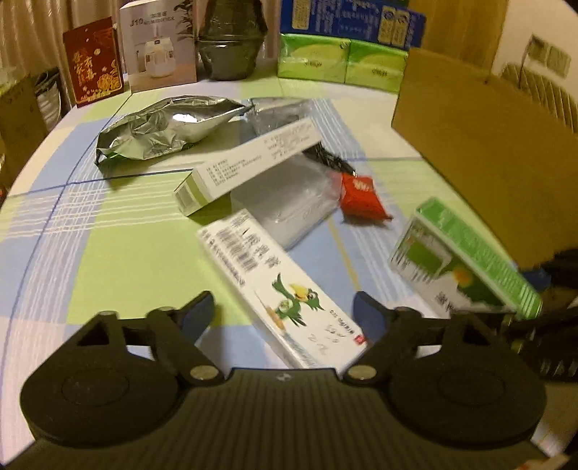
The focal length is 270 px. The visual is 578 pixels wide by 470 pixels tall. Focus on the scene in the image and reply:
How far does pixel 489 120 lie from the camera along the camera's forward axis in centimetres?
19.3

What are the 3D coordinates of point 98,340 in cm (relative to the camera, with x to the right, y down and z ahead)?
(-6.6, 3.9, 7.3)

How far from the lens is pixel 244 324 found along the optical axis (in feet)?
0.527

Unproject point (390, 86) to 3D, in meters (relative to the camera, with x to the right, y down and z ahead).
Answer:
(0.214, -0.288, 0.455)

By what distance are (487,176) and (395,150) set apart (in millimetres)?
129

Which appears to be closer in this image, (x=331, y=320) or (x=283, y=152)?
(x=331, y=320)

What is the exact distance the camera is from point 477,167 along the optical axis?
0.228m

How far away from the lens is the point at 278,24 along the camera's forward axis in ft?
1.295

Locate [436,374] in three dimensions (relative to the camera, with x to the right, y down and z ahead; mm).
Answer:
(39, 36, 53)

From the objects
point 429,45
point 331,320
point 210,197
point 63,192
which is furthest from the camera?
point 429,45

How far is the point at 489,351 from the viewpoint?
5.5cm

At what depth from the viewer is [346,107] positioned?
1.281 ft

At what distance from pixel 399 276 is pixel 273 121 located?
0.220 m

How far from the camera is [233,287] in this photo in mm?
154

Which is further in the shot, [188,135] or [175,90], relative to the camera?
[175,90]

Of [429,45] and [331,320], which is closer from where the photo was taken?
[331,320]

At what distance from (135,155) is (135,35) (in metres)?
0.293

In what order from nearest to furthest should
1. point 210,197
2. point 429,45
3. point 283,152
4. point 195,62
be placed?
point 210,197 → point 283,152 → point 195,62 → point 429,45

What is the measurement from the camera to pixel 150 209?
0.732 ft

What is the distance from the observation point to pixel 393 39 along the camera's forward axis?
38.7 centimetres

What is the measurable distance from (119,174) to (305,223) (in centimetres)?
21.0

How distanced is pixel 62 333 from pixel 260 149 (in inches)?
8.00

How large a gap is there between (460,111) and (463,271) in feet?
0.646
